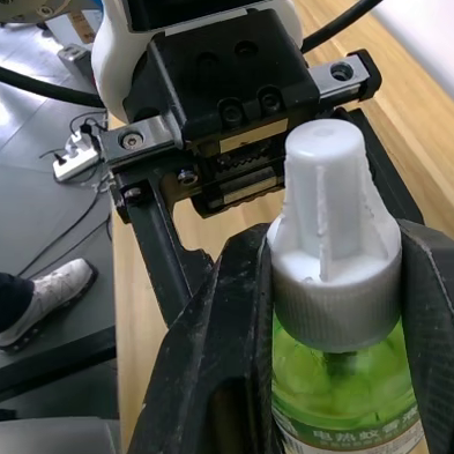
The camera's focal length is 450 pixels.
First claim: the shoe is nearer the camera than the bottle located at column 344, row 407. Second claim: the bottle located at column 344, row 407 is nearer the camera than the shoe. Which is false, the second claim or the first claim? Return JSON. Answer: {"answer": "the first claim"}
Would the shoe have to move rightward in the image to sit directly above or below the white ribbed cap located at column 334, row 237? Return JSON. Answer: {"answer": "yes"}
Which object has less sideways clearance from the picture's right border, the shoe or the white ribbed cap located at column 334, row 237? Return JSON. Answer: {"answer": "the white ribbed cap"}
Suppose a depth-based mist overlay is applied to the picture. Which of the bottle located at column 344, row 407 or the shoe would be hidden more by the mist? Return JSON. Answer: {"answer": "the shoe"}
